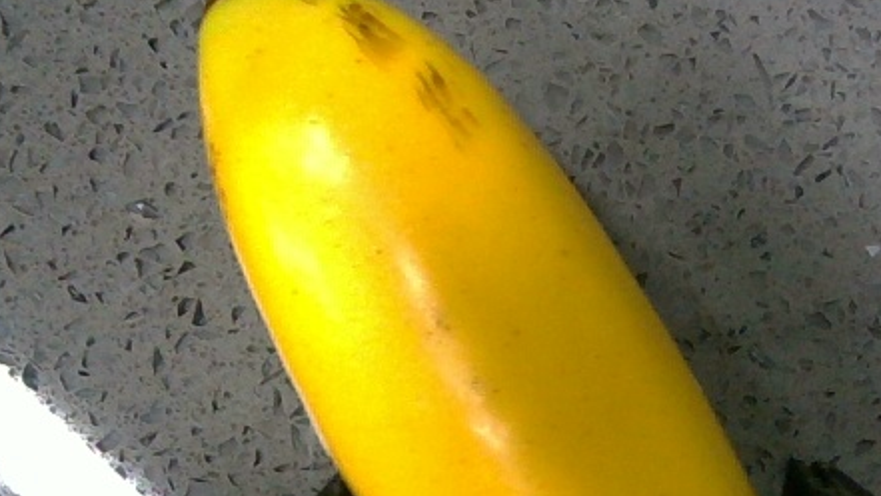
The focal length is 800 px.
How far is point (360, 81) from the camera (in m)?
0.079
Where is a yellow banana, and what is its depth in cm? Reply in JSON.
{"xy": [510, 411], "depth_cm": 7.3}
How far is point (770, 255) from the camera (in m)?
0.126
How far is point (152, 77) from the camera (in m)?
0.116
